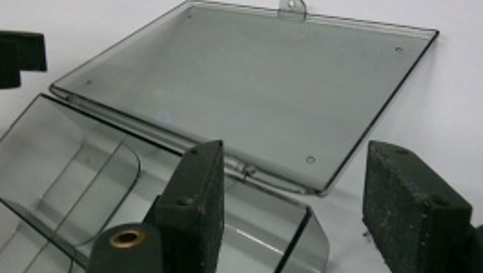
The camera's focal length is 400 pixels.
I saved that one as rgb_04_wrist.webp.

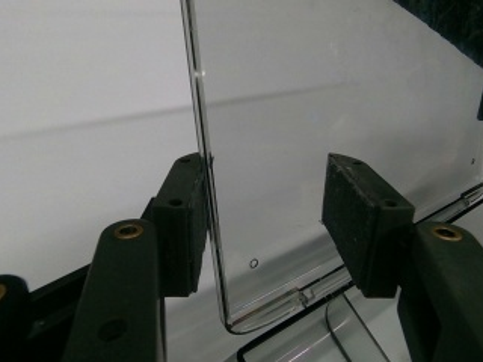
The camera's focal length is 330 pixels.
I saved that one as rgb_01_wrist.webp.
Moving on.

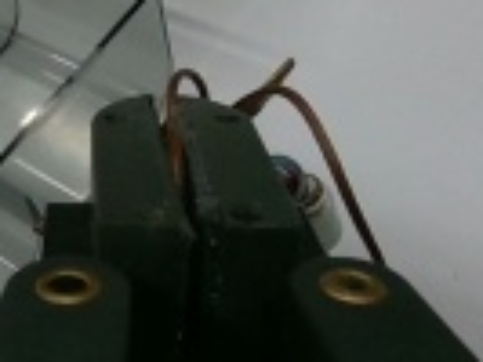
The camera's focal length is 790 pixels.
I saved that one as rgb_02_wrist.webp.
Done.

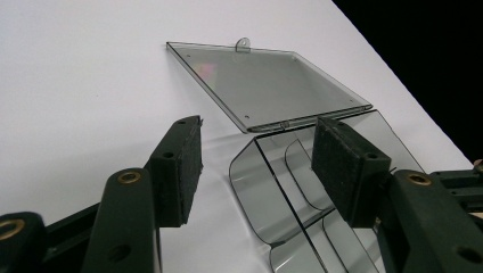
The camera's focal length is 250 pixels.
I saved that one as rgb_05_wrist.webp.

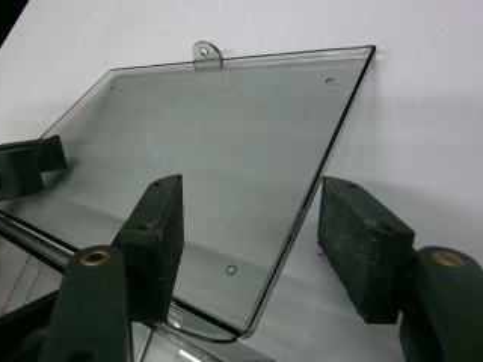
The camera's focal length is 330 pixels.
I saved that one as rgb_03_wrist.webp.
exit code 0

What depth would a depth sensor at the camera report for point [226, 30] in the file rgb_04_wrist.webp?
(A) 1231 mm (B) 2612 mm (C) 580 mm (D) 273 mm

(D)

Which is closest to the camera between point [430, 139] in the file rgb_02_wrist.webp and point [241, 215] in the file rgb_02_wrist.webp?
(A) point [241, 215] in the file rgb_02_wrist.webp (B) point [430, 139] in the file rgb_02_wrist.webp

(A)

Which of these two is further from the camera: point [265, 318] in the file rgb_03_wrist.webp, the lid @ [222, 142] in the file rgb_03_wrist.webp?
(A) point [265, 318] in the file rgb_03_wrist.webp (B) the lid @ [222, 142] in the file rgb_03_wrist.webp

(B)

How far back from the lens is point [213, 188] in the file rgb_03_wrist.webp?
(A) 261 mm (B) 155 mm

(B)

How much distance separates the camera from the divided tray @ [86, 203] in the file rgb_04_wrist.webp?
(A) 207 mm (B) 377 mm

(A)

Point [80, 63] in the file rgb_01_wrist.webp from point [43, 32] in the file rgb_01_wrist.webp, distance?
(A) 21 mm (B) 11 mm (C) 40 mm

(C)

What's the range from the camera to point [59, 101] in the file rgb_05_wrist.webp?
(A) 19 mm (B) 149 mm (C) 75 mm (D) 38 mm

(B)

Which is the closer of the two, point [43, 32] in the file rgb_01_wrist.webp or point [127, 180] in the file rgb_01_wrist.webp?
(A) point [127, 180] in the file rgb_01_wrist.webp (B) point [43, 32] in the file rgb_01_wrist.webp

(A)

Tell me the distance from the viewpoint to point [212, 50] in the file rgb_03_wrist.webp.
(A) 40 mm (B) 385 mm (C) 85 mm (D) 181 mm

(D)

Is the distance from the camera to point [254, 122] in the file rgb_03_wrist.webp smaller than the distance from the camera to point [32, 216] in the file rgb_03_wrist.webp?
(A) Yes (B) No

(A)

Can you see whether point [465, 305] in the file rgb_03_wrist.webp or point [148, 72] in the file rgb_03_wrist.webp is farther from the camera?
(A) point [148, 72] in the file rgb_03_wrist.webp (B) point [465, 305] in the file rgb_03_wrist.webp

(A)

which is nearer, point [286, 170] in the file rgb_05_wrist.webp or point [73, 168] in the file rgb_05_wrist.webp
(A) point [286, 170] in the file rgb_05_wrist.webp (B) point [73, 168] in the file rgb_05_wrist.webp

(B)

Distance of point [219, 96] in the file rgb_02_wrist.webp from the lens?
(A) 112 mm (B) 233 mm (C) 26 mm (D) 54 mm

(B)

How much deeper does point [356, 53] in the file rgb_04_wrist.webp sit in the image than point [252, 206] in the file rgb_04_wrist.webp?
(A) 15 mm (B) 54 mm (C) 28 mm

(C)

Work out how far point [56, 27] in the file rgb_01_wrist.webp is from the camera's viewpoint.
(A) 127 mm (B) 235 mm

(B)

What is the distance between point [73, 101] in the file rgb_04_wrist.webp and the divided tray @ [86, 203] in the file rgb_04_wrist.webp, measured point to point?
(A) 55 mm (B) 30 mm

(A)

